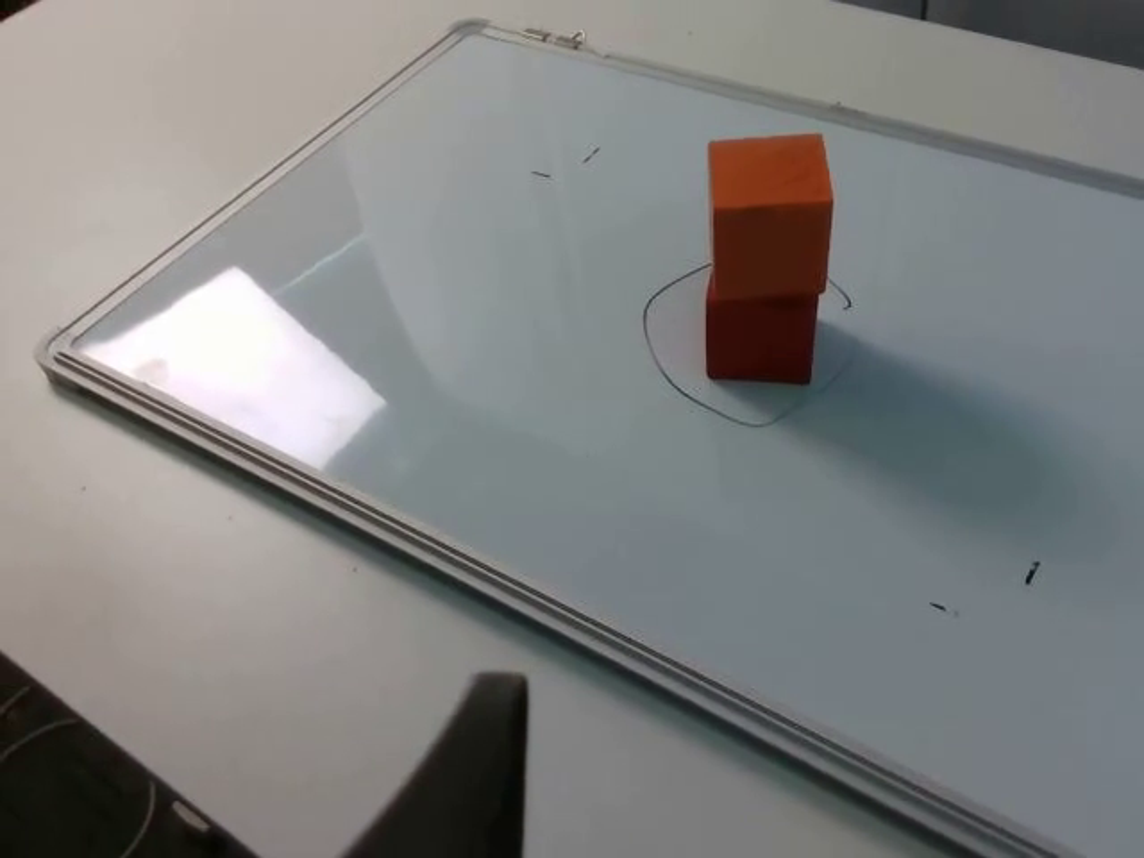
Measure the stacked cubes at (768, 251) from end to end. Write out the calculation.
Actual size ≈ 11.2 cm
Endpoints: (766, 381), (771, 136)
Apparent size = √((771 − 766)² + (381 − 136)²) = 245 px
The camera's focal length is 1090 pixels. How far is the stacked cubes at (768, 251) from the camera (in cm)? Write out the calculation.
Distance = focal length × actual size ÷ apparent size = 1090 × 11.2 ÷ 245 = 49.8 cm
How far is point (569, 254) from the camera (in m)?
0.60
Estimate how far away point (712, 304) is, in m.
0.49
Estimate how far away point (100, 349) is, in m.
0.59
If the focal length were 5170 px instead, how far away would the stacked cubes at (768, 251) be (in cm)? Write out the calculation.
Distance = focal length × actual size ÷ apparent size = 5170 × 11.2 ÷ 245 = 236.3 cm
